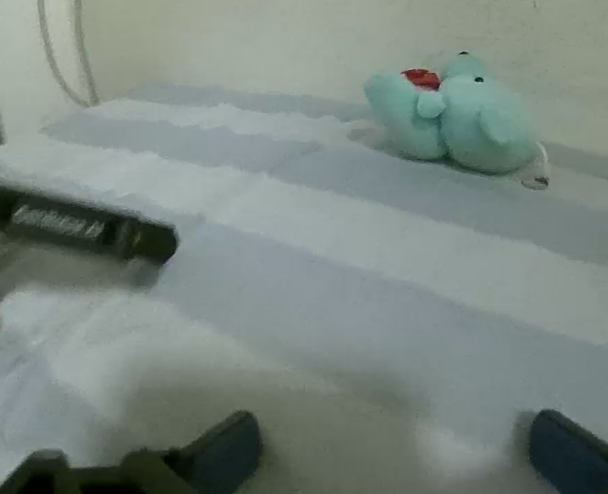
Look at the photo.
How much deeper does the surface at (200, 216) sit in the image than the surface at (20, 478)? Tell me briefly. Close to 8.8 inches.
camera distance: the surface at (361, 3) less than the surface at (595, 172)? Return a boolean. False
Is the surface at (279, 165) at a shallower depth than the surface at (49, 29)? Return a boolean. True
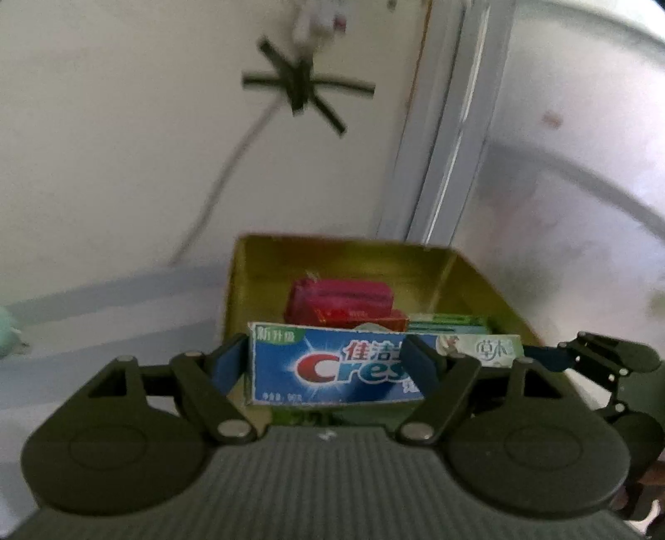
camera distance: the surface at (279, 219) less than the surface at (135, 166)? Return a boolean. False
Is the surface at (315, 117) at a shallower depth than the surface at (222, 97)? Return a boolean. False
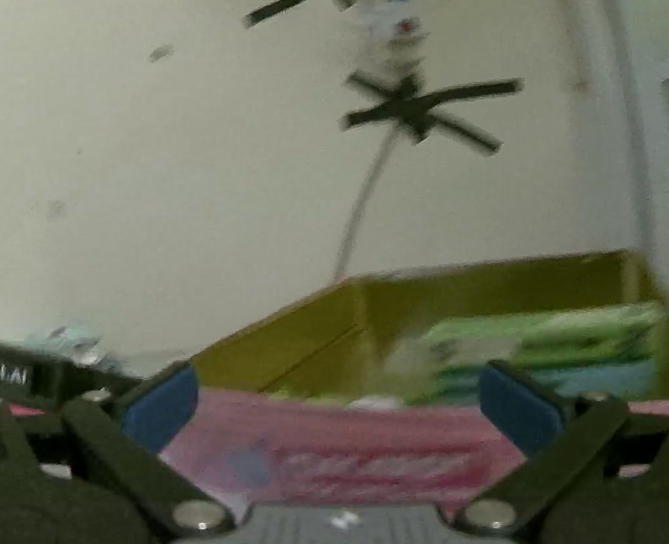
Is the surface at (366, 198) at a shallower depth than the surface at (537, 483)? Return a boolean. False
